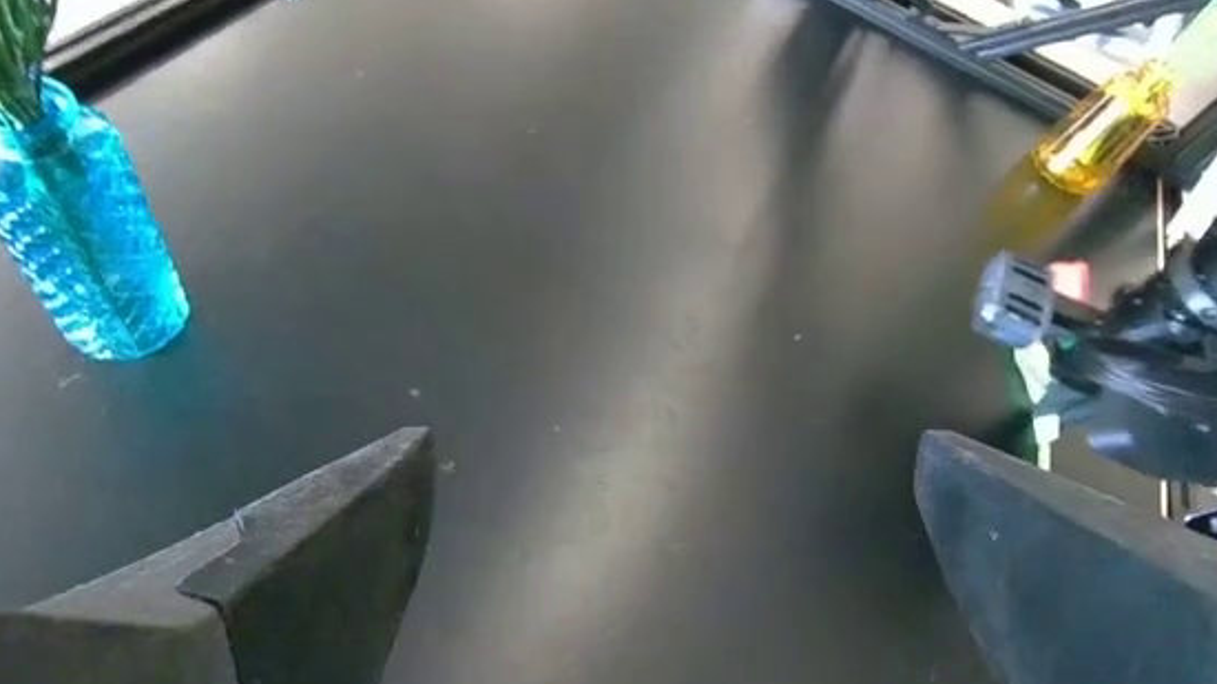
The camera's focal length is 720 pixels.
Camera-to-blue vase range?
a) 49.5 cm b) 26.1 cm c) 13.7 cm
b
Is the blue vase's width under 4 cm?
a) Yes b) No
b
